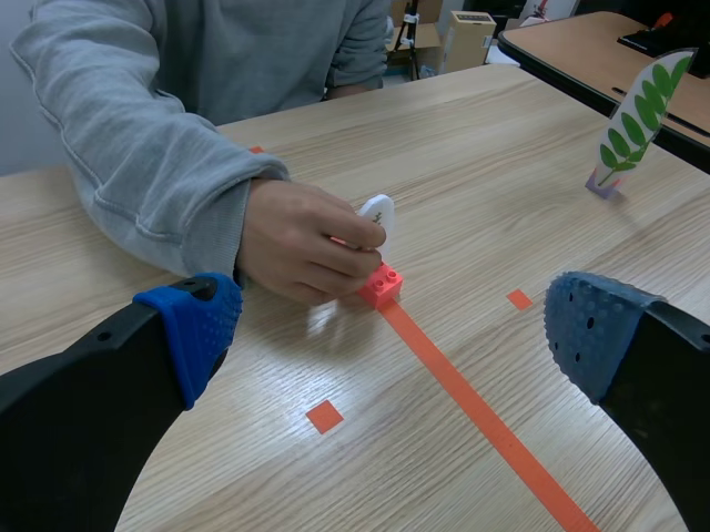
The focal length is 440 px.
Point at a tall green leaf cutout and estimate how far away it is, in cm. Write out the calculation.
Pixel: (638, 118)
Edge pixels: (618, 105), (659, 130)
Size in the image = sqrt((659 - 618)^2 + (130 - 105)^2) = 48 px
Actual size ≈ 5.0 cm
Depth = focal length * actual size / size in the image = 440 * 5.0 / 48 = 45.8 cm
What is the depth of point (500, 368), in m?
0.364
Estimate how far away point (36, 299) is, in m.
0.362
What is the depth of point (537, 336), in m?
0.388
